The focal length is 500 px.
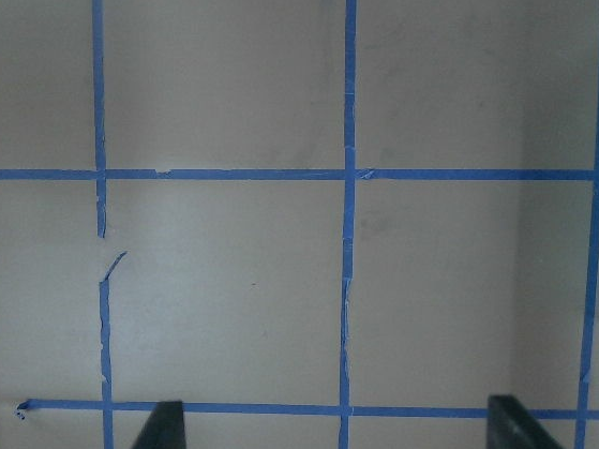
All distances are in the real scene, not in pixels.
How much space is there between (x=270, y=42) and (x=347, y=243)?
0.208m

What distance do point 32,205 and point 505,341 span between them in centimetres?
49.4

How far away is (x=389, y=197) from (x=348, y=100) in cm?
10.2

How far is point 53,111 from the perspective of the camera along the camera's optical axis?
0.492 m

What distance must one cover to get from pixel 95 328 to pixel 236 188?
207 mm

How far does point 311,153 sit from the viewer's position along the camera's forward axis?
0.487m

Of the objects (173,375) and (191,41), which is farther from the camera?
(173,375)

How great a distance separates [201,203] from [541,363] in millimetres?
376

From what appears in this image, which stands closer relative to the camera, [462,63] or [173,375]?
[462,63]

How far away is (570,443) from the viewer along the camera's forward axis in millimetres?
506

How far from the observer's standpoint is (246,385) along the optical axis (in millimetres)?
512

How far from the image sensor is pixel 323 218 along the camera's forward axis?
1.616 feet

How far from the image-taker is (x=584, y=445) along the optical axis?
50.6 cm

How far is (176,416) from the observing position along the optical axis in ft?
0.445

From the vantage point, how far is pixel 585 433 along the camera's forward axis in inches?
19.89

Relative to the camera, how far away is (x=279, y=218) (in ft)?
1.621

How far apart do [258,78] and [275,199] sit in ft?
0.386

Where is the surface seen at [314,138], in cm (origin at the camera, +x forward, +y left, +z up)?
(48.5, -1.5, 8.3)

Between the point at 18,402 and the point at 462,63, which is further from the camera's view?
the point at 18,402

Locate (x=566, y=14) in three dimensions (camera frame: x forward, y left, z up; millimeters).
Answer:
(466, -249, 196)

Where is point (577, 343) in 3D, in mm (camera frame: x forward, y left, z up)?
(496, -277, -119)
